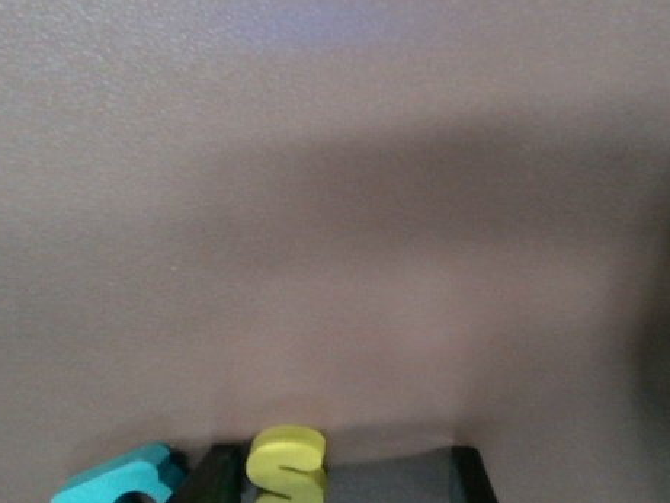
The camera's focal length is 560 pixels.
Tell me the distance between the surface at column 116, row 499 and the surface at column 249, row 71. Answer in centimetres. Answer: About 11.4 cm.
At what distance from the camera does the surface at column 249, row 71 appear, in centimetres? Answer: About 12.7 cm.
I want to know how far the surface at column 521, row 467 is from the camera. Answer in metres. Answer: About 0.147 m.
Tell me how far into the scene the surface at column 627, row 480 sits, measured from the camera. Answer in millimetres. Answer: About 145 mm.
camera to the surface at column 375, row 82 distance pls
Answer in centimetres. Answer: About 12.5 cm.
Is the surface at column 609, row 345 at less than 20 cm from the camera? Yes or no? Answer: Yes.
